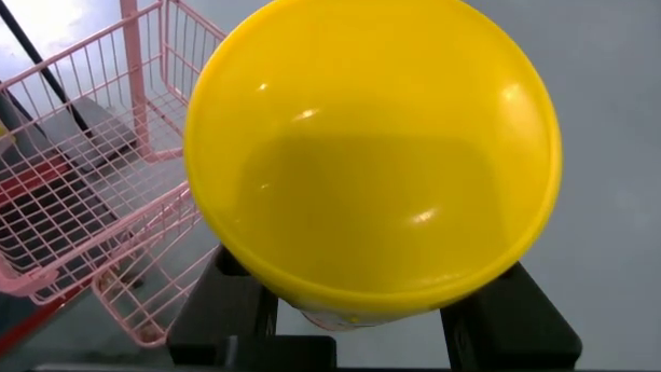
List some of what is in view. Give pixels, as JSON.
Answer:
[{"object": "yellow lid", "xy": [373, 151]}]

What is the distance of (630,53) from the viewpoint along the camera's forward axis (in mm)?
2302

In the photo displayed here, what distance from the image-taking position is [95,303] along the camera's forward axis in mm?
1027

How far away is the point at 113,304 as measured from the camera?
101.1 centimetres

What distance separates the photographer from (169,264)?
3.637 feet

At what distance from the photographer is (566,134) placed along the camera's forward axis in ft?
5.942

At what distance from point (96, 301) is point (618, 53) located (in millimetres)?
3034

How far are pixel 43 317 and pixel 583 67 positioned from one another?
9.154ft

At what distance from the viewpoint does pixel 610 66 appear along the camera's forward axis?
2.206 metres

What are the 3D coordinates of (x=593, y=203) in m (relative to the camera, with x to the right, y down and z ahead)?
(1.129, 0.074, 1.552)

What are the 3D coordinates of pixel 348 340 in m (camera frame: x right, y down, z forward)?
(0.057, 0.484, 1.114)

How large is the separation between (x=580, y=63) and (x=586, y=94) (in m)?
0.266

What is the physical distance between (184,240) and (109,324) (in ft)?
0.999

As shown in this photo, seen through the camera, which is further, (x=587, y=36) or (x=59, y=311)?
(x=587, y=36)

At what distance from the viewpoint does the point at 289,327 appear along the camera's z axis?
1063 mm

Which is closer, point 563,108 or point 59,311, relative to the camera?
point 59,311

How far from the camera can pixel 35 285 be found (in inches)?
16.28
